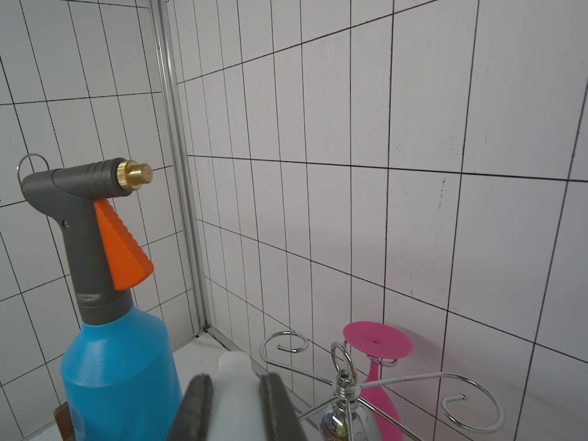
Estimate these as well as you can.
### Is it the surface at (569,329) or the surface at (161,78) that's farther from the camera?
The surface at (161,78).

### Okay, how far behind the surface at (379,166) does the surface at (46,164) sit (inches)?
3.6 inches.

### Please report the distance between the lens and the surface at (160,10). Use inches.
25.6 inches.

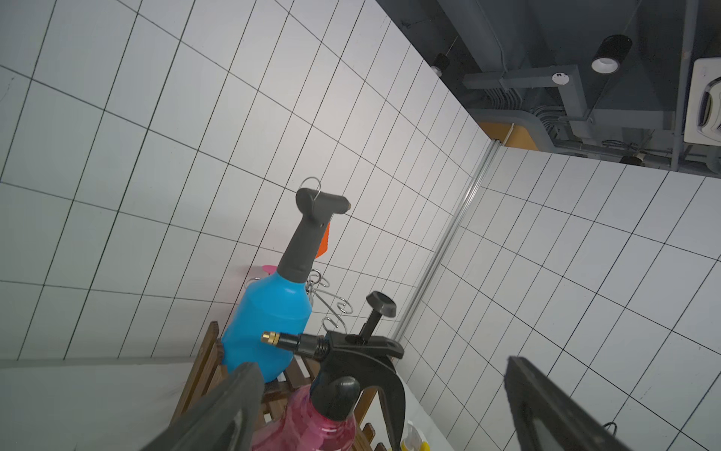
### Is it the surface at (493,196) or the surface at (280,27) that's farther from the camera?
The surface at (493,196).

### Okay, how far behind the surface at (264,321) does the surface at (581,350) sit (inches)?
13.5 inches.

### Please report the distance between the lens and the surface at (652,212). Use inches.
24.5 inches.

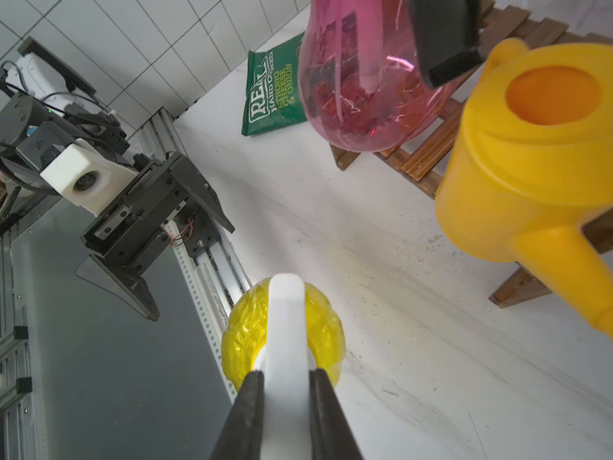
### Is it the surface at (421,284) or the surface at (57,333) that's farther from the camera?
The surface at (57,333).

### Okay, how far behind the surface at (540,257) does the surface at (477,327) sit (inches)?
7.5 inches.

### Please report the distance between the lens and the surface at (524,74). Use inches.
6.8 inches.

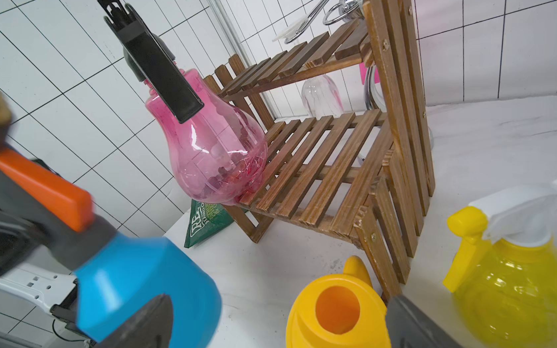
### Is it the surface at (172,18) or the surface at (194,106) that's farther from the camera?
The surface at (172,18).

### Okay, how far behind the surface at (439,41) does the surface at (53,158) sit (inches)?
4.5 inches.

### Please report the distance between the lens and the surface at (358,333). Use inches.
6.9 inches.

